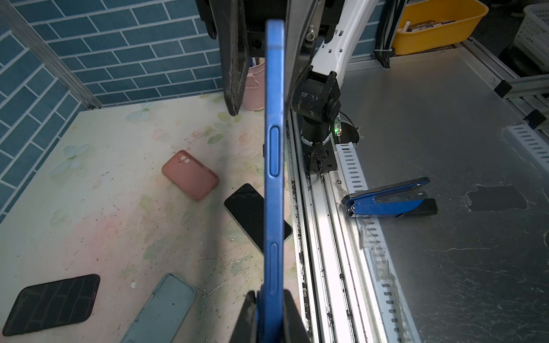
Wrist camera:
Operator: Is the point at (x=407, y=114) nearer to the point the photo was taken from than the point at (x=224, y=259)? (yes/no)
Robot: No
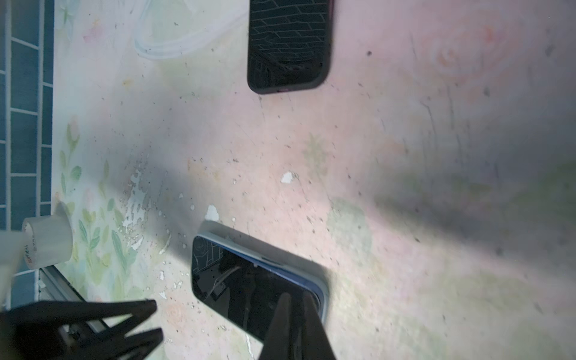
Operator: Is the point at (x=502, y=292) nearer to the point the photo was taken from than the point at (x=139, y=211)? (yes/no)
Robot: Yes
